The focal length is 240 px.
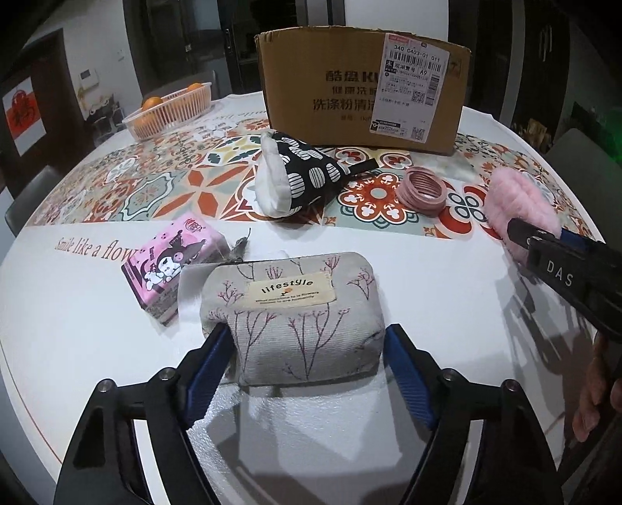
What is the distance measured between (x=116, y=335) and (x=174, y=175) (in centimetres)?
21.8

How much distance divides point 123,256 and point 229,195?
0.12 meters

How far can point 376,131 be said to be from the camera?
239 millimetres

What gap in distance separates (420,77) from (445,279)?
21.2cm

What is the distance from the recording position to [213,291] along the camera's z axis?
0.12m

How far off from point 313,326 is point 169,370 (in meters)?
0.06

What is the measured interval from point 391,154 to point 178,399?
0.960 ft

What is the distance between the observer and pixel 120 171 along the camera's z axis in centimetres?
32.1

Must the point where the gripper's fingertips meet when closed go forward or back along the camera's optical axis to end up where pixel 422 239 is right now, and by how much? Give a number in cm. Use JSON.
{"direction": "forward", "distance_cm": 3.4}

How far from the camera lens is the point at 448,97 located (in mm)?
185

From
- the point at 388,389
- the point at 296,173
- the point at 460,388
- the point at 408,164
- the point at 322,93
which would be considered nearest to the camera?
the point at 460,388

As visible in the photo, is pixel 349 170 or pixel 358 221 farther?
pixel 349 170

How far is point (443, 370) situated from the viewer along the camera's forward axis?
70 millimetres

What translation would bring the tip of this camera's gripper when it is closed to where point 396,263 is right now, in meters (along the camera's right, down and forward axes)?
(0.059, -0.035, 0.023)

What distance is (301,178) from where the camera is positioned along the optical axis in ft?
0.51

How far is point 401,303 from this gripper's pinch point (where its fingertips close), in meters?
0.06

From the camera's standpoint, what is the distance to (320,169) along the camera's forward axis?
0.570ft

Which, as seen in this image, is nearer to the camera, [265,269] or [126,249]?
[265,269]

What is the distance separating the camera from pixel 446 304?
13.1 centimetres

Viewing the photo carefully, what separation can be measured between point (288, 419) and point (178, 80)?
3.285 feet

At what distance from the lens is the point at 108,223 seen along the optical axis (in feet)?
0.72

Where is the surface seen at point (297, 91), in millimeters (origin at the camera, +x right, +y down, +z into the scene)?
(-12, -183, 205)

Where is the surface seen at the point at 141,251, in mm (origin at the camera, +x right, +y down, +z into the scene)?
(-119, -9, 140)

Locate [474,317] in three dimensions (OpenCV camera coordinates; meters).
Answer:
(0.105, 0.034, 0.122)

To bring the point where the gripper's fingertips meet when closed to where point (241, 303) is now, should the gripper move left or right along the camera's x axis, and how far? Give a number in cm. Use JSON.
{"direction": "left", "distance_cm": 3.3}

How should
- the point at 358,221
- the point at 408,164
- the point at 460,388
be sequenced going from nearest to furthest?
the point at 460,388, the point at 358,221, the point at 408,164

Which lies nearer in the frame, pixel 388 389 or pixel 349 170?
pixel 388 389
